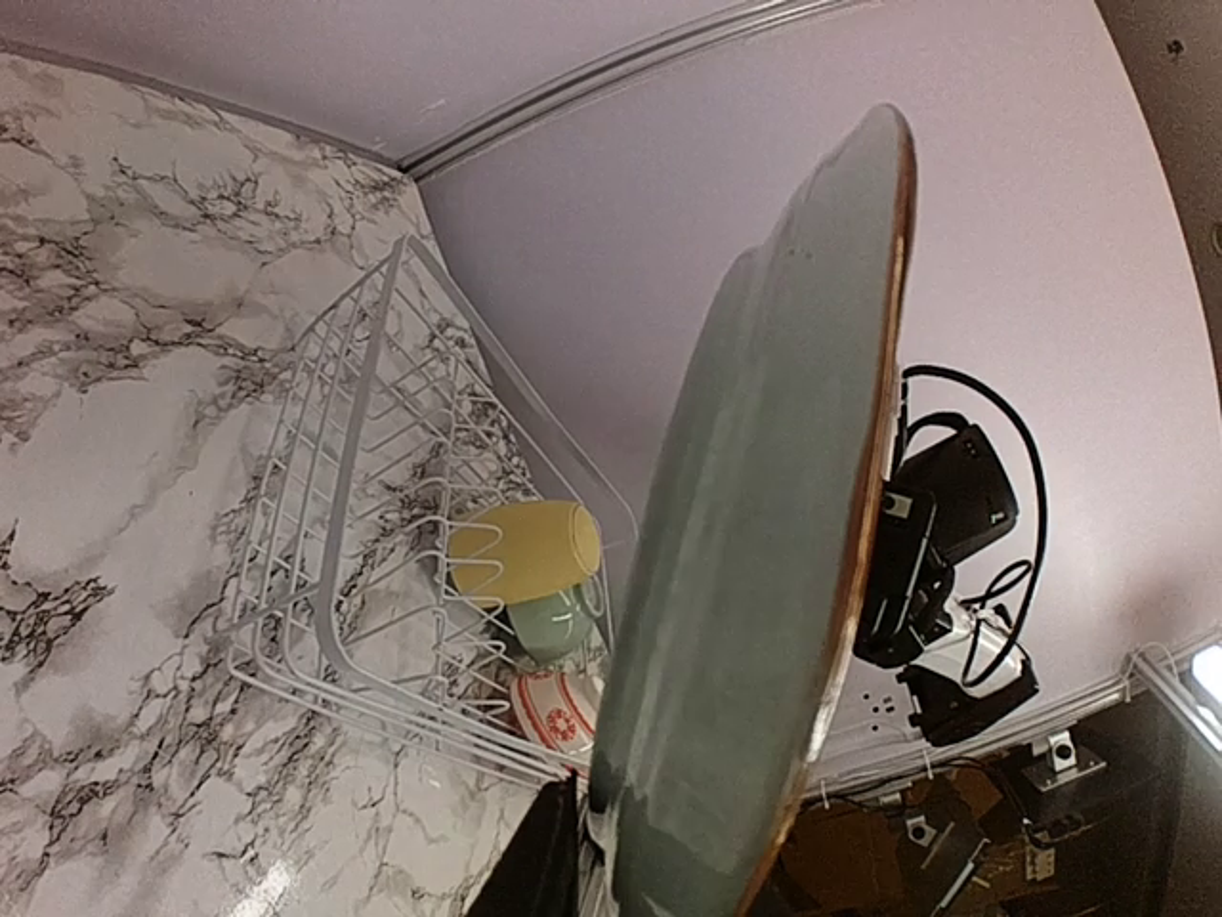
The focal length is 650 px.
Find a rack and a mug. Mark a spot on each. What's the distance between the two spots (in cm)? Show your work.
Rack: at (396, 440), depth ≈ 51.8 cm
Mug: at (520, 553), depth ≈ 47.8 cm
Difference in the image plane ≈ 14.3 cm
Depth difference = 51.8 − 47.8 = 4.0 cm
Straight-line distance = √(difference in the image plane² + depth difference²) = √(14.3² + 4.0²) = 14.8 cm
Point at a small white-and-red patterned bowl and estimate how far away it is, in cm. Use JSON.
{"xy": [554, 702], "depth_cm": 48.7}
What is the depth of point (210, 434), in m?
0.325
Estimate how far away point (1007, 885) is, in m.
2.418
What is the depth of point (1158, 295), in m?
0.623
